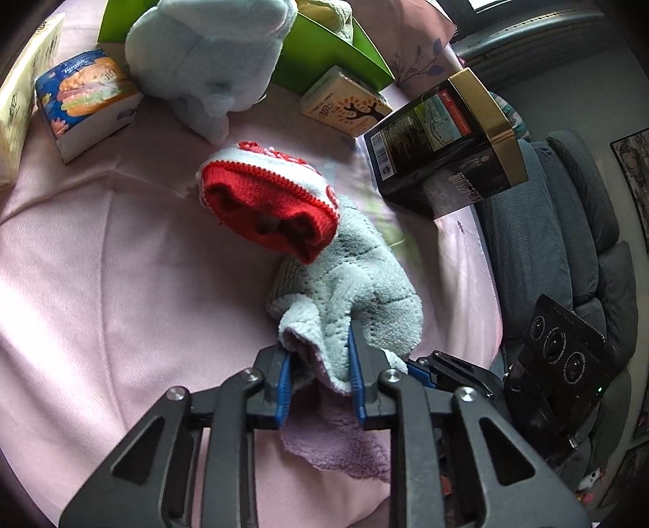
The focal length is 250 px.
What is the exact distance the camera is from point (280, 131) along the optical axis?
0.542 ft

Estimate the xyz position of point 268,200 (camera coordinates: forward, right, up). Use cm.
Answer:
(9.3, -2.2, 2.5)

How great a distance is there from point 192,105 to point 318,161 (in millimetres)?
106

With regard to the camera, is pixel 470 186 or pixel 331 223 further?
pixel 470 186

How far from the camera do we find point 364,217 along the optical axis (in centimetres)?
15.8

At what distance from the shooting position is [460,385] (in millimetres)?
136

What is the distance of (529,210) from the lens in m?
0.61

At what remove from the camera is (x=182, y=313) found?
0.305 ft

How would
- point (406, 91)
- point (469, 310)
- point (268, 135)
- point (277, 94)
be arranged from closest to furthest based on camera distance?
point (268, 135) < point (277, 94) < point (469, 310) < point (406, 91)

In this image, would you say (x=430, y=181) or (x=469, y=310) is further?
(x=469, y=310)

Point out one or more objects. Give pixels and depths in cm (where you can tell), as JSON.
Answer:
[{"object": "pale blue plush", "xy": [211, 53]}, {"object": "pink sheet", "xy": [101, 284]}, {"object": "grey-blue towel", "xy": [365, 284], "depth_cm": 12.5}, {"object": "tall black tea box", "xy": [446, 150], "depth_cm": 17.8}, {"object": "small tree-printed box", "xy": [345, 106], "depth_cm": 18.5}, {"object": "grey sofa", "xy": [547, 243]}]

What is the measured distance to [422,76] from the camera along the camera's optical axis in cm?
44.9

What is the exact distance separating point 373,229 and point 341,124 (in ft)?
0.41

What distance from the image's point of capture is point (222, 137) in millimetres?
120

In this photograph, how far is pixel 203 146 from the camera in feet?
0.39

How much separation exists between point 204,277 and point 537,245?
89.7 cm

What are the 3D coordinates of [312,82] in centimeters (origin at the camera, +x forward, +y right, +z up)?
(18.1, -1.2, 16.6)
